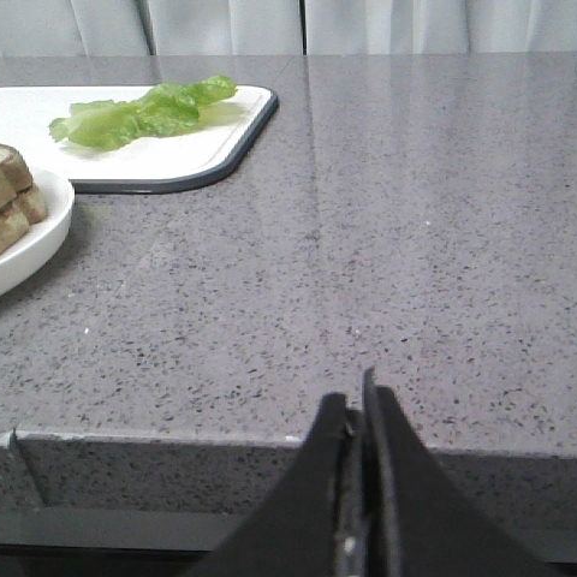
Q: Considering the bread at (6, 203) and the lettuce at (102, 125), which is closer to the gripper's fingertip position?
A: The bread.
Q: Relative to the camera, is the plate at (37, 245) closer or farther than the lettuce at (102, 125)?
A: Closer.
Q: In the frame, are the jaws right or left of the plate at (37, 245)?
A: Right.
Q: In the image, is the lettuce at (102, 125) down or up with respect to the plate at (37, 245)?
A: Up.
